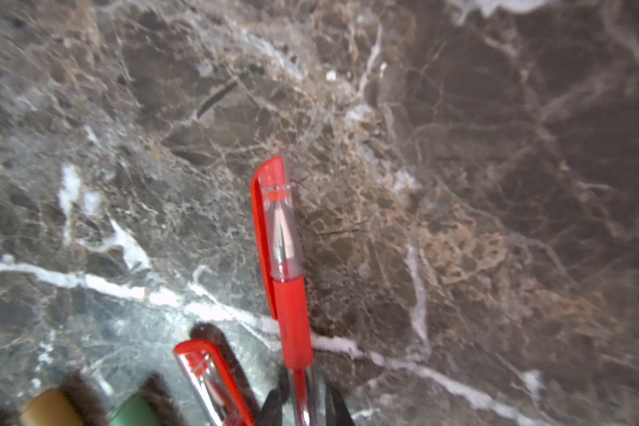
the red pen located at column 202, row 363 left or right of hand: left
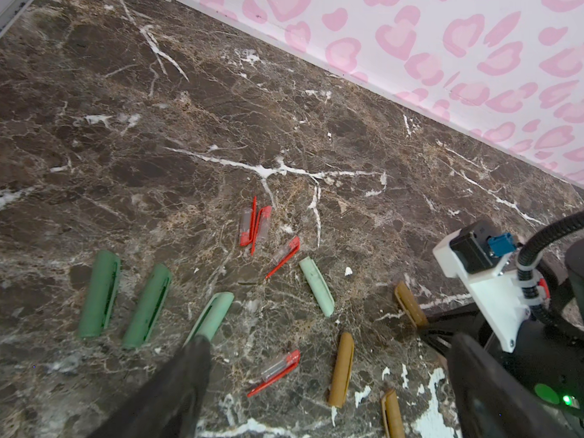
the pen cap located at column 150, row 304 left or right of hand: left
